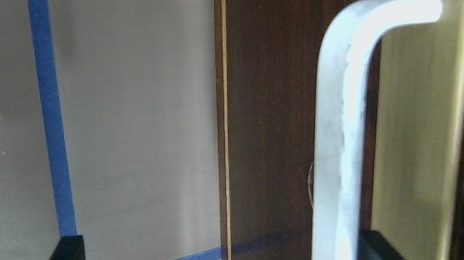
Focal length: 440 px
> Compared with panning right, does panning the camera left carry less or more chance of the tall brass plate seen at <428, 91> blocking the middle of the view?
Less.
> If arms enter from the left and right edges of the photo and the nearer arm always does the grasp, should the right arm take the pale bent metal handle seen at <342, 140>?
Yes.
